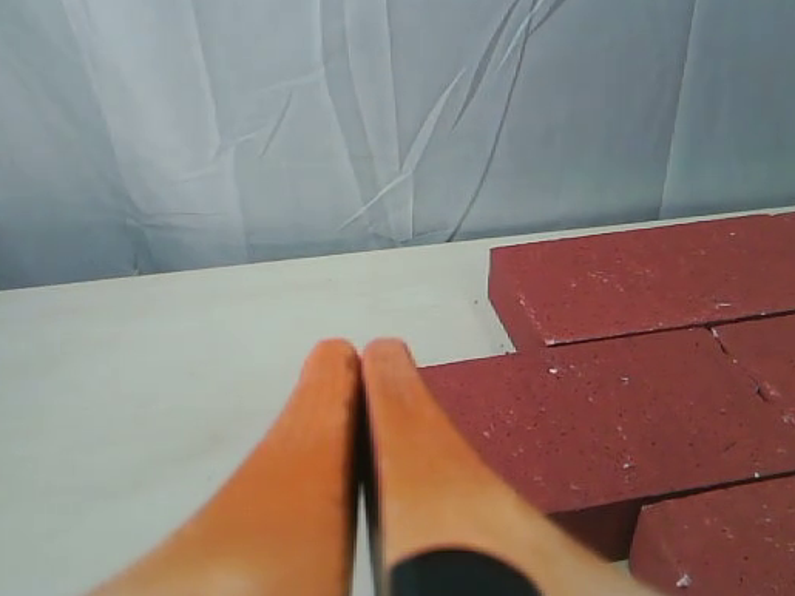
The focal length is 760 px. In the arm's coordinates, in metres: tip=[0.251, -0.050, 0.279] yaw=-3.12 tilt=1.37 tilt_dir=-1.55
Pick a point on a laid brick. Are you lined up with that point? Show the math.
Laid brick: at (766, 539)
Spot straight below the gripper: below the image
Offset right in the image ≈ 0.206 m
Offset up in the image ≈ 0.146 m
Image right, in the arm's axes = (cos(yaw), sin(yaw)) = (cos(-3.12), sin(-3.12)) = (-1.000, -0.022)
Image up, in the arm's axes = (-sin(yaw), cos(yaw)) = (0.022, -1.000)
Move = offset right × image right + offset up × image up = 0.206 × (-1.000, -0.022) + 0.146 × (0.022, -1.000) = (-0.203, -0.151) m
Goal = tip + move = (0.251, -0.050) + (-0.203, -0.151) = (0.048, -0.201) m
Distance to move = √((-0.203)² + (-0.151)²) = 0.253 m
Lined up (within 0.02 m)? 0.253 ≥ 0.02, so no
